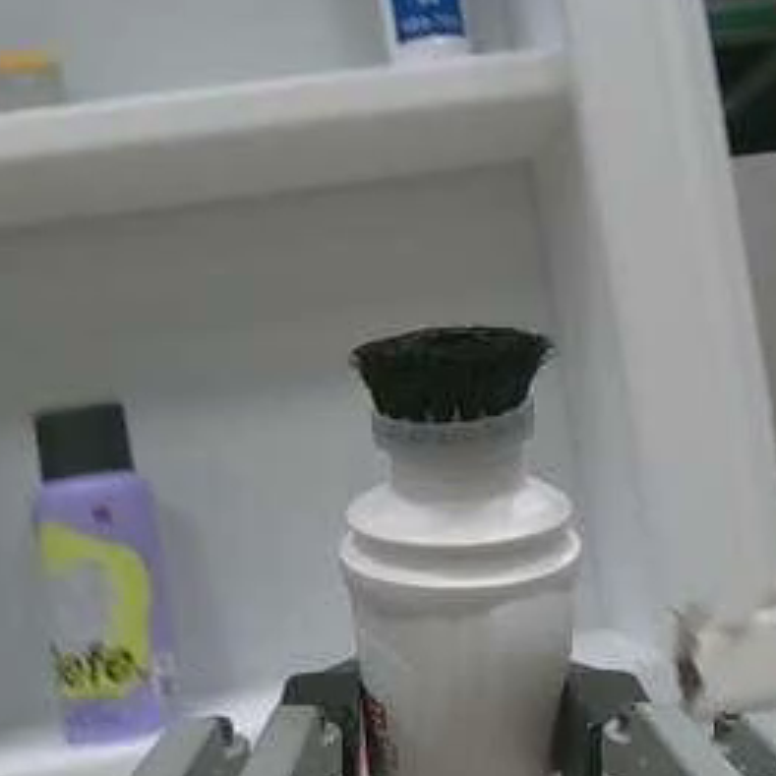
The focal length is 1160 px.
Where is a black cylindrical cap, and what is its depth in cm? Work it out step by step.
Location: (78, 438)
Endpoints: (40, 446), (125, 435)
Span in the image = √((125 - 40)² + (446 - 435)²) = 86 px
Physical span ≈ 3.0 cm
Depth = focal length · physical span / span in the image = 1160 · 3.0 / 86 = 40.5 cm
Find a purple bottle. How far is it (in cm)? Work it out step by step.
Location: (95, 526)
Endpoints: (81, 409), (124, 737)
Span in the image = √((124 - 81)² + (737 - 409)²) = 331 px
Physical span ≈ 11.7 cm
Depth = focal length · physical span / span in the image = 1160 · 11.7 / 331 = 41.0 cm
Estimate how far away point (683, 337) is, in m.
0.393
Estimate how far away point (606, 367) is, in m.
0.421
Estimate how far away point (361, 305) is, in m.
0.493
